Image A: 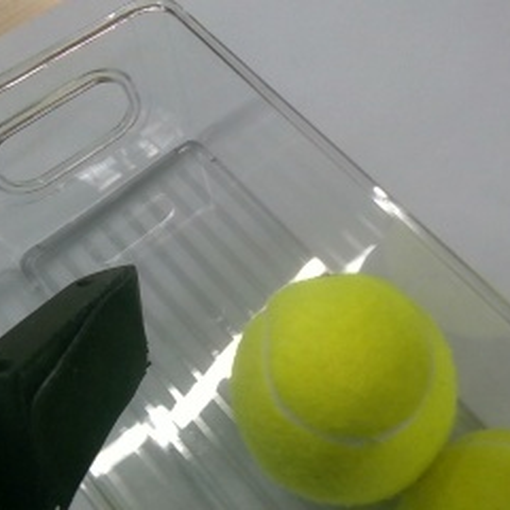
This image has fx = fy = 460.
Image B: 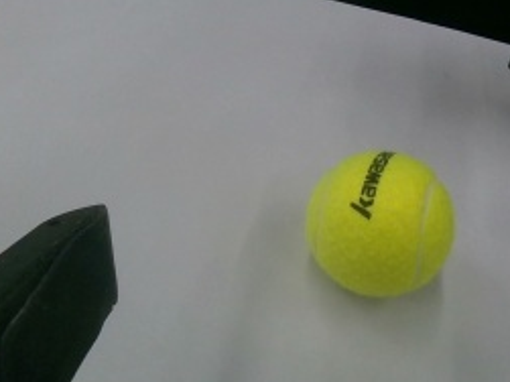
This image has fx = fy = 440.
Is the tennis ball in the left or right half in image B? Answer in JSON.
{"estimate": "right"}

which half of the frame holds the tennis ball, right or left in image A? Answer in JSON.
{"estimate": "right"}

